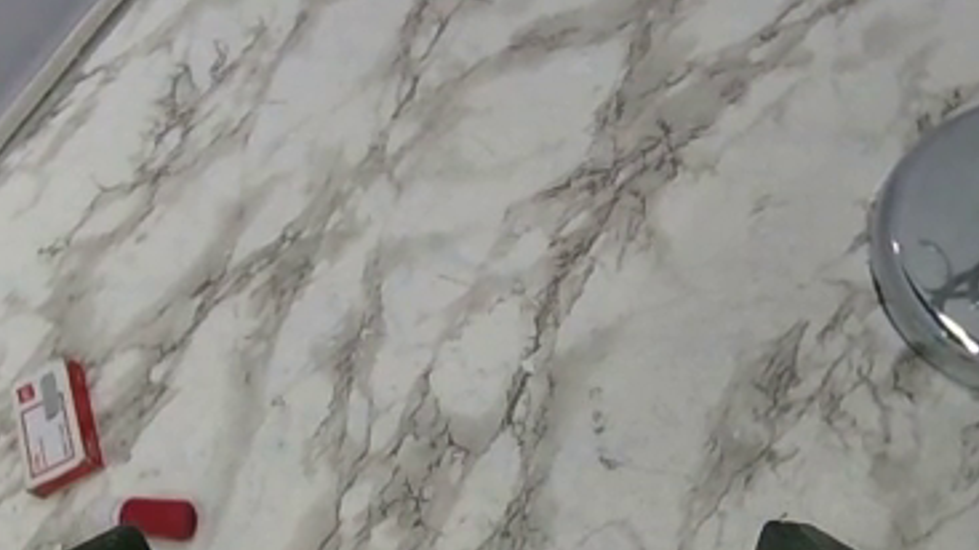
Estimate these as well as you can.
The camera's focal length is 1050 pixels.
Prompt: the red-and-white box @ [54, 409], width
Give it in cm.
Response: 4.0 cm

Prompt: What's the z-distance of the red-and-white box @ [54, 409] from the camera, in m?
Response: 0.559 m

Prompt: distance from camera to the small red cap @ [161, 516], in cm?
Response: 51.5 cm

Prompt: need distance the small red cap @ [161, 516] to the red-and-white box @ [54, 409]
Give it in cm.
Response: 10.0 cm

